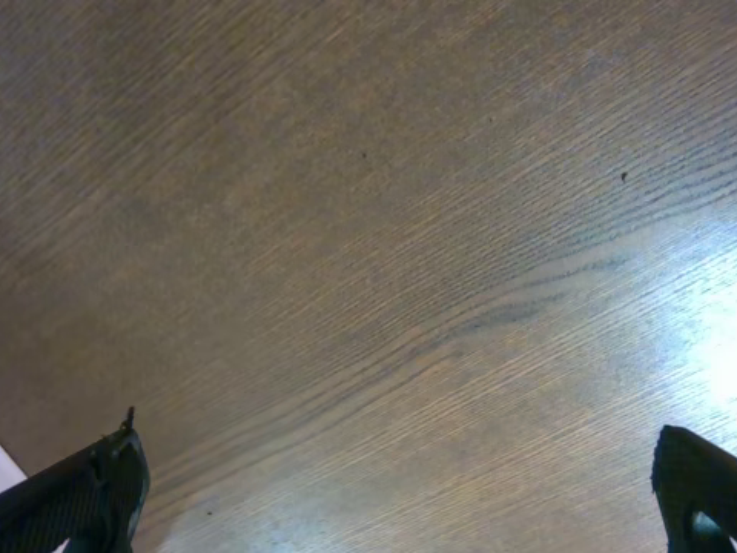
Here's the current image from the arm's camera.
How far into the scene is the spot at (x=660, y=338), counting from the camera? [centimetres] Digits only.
26

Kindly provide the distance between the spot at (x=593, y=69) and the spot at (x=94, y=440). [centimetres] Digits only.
35

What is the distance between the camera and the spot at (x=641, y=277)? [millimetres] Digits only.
248

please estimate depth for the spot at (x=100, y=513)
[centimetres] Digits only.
8

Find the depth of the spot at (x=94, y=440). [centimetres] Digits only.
32

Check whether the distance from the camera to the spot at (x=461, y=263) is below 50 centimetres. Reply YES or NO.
YES

